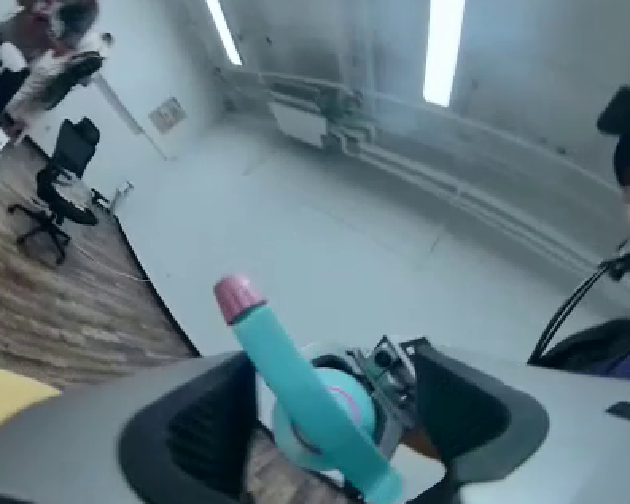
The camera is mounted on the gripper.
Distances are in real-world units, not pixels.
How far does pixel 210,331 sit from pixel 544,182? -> Best guess: 13.6 feet.
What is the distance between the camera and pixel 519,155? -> It's 6.5 feet away.
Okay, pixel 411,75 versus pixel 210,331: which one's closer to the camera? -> Pixel 411,75 is closer.
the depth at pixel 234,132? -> Roughly 13.4 feet.
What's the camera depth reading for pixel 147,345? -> The camera is 6.7 feet from pixel 147,345.
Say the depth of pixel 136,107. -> That's 10.4 feet.
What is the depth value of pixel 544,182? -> It's roughly 6.2 feet from the lens.
